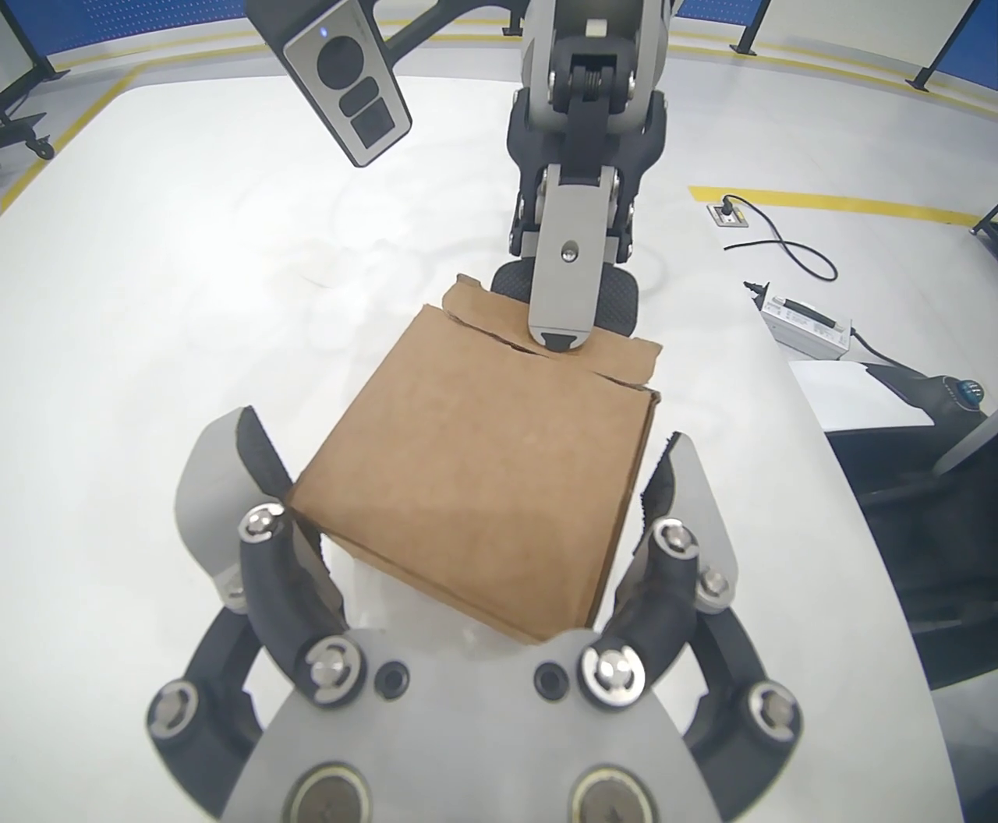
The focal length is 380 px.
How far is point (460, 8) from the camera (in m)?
0.137
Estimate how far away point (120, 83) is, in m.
1.838
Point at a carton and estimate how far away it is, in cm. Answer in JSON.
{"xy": [475, 458], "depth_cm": 11.0}
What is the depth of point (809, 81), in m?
2.025
